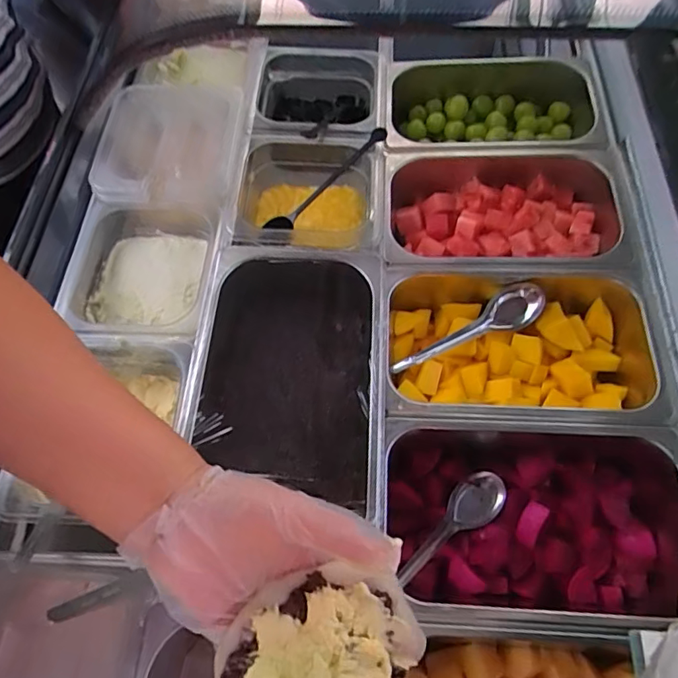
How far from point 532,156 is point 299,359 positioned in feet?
1.217

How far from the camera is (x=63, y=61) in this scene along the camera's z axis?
0.961 m

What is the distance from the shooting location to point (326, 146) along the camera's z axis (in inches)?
24.91

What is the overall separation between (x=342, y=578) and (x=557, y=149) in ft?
1.795

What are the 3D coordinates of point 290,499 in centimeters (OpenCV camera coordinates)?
(-2.8, 9.1, 29.2)

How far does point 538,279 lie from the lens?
53.2 centimetres

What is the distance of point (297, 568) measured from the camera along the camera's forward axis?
1.034 ft

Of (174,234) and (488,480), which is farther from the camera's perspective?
(174,234)

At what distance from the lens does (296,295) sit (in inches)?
22.89

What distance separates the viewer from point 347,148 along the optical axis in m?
0.631

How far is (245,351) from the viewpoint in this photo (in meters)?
0.545

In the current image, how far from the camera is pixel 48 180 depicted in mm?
628

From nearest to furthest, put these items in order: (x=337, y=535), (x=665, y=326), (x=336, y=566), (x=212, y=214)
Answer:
(x=337, y=535), (x=336, y=566), (x=665, y=326), (x=212, y=214)

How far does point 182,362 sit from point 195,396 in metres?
0.044

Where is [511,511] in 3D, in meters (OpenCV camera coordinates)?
(0.159, 0.159, 0.475)

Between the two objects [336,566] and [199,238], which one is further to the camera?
[199,238]

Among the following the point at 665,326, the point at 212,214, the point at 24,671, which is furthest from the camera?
the point at 212,214

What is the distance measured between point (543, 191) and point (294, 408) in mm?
395

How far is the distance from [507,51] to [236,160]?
16.24 inches

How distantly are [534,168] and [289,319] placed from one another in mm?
349

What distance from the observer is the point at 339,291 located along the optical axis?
1.935 ft

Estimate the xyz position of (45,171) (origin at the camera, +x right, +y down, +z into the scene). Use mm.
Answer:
(-353, -202, 622)
